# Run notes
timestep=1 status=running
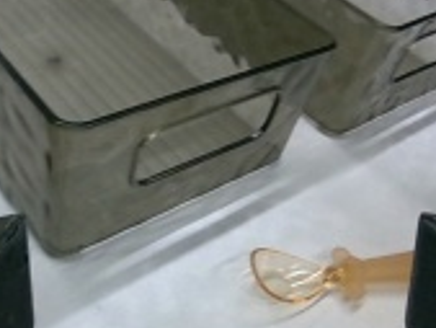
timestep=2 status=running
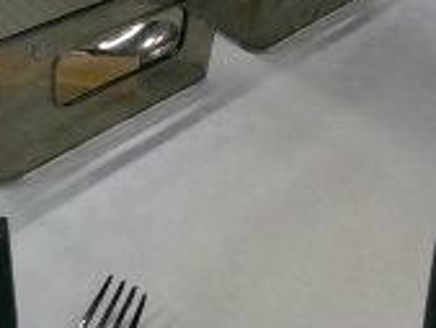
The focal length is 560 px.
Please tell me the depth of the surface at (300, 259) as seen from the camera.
25.5cm
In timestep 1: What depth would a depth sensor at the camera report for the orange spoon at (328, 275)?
26.3cm
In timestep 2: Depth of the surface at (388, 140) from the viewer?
33.1cm
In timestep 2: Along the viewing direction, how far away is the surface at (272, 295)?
23.8cm
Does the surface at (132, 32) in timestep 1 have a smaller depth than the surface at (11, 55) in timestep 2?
No
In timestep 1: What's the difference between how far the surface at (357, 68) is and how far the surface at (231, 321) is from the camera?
8.6cm
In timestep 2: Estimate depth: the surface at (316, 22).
41.5cm
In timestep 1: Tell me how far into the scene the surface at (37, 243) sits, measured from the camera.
24.0cm
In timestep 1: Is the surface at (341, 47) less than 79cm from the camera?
Yes
